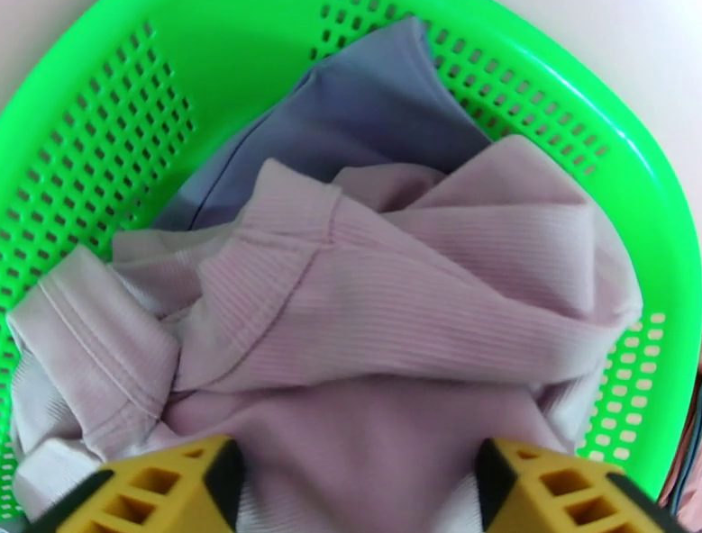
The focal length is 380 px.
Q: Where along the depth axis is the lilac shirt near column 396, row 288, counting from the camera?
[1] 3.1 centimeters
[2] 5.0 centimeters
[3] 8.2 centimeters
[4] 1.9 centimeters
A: [3]
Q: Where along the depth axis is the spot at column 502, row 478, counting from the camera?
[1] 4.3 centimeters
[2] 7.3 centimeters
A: [2]
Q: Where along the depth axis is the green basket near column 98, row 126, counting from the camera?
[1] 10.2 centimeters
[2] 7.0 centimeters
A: [1]
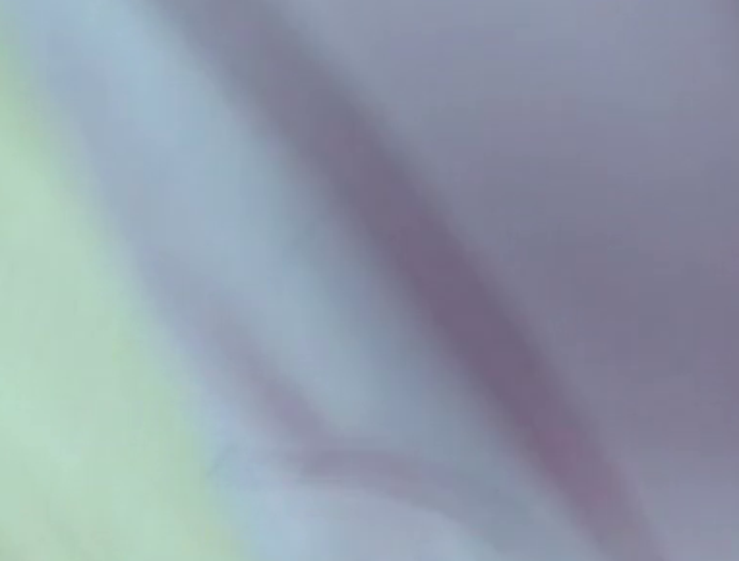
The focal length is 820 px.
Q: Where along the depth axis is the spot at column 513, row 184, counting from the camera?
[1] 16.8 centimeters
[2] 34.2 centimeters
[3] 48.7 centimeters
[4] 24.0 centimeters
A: [1]
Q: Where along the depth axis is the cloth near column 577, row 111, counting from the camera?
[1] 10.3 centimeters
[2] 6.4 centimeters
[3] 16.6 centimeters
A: [3]
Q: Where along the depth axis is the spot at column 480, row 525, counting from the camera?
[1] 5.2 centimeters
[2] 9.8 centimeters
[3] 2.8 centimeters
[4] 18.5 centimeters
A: [4]
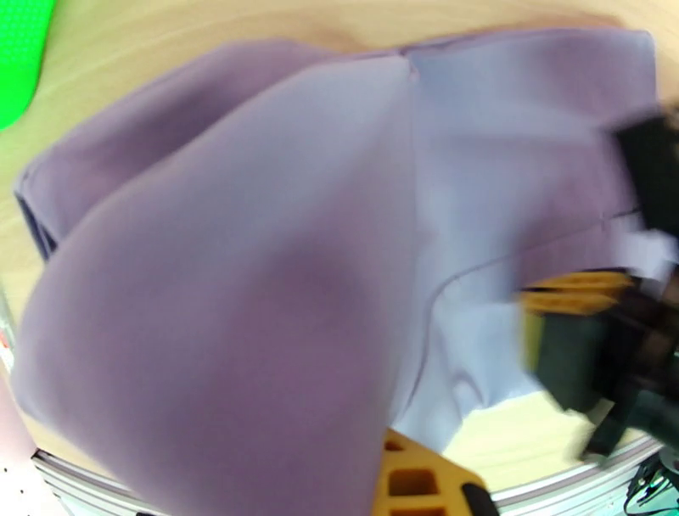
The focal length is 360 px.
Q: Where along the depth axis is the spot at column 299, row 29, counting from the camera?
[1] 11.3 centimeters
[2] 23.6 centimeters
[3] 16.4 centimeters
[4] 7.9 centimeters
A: [3]
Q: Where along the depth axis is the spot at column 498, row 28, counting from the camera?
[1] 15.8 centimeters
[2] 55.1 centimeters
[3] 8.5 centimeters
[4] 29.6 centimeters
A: [1]
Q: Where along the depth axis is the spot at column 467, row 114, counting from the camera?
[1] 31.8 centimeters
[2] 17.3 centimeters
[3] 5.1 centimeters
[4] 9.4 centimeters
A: [2]
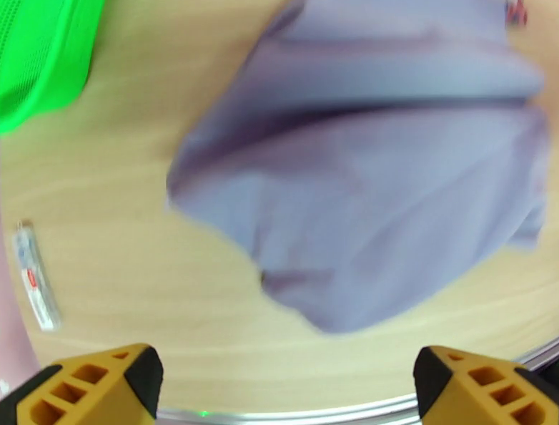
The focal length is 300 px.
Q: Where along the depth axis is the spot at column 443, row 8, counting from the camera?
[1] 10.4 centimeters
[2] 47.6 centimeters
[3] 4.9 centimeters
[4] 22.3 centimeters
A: [4]
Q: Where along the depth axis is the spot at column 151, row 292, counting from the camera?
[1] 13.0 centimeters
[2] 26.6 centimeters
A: [2]
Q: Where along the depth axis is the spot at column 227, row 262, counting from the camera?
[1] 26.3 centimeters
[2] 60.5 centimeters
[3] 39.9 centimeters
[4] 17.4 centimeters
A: [1]
